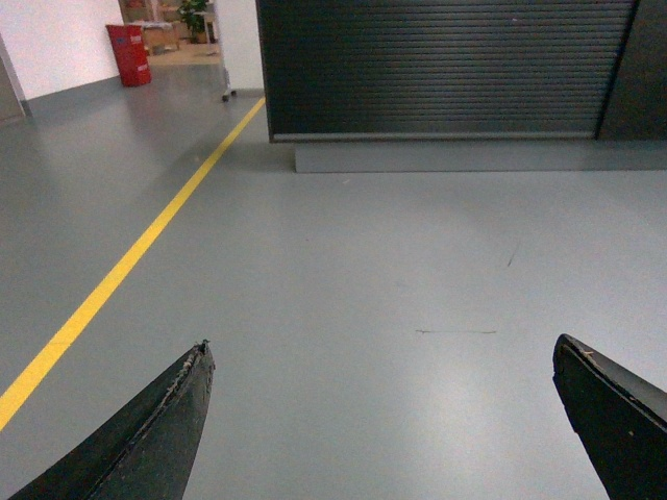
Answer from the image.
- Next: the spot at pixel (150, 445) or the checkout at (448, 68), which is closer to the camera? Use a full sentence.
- Between the spot at pixel (150, 445) and the checkout at (448, 68), the one closer to the camera is the spot at pixel (150, 445).
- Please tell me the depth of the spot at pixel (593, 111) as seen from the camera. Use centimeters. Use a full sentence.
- As far as I can tell, the spot at pixel (593, 111) is 169.6 cm from the camera.
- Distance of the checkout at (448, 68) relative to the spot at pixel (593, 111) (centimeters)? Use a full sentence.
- Going straight from the spot at pixel (593, 111) to the checkout at (448, 68) covers 63.1 cm.
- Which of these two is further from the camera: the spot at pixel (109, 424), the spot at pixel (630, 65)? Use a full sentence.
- Between the spot at pixel (109, 424) and the spot at pixel (630, 65), the one lying at greater depth is the spot at pixel (630, 65).
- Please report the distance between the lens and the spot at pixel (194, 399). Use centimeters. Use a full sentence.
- The spot at pixel (194, 399) has a depth from the camera of 8.9 cm.
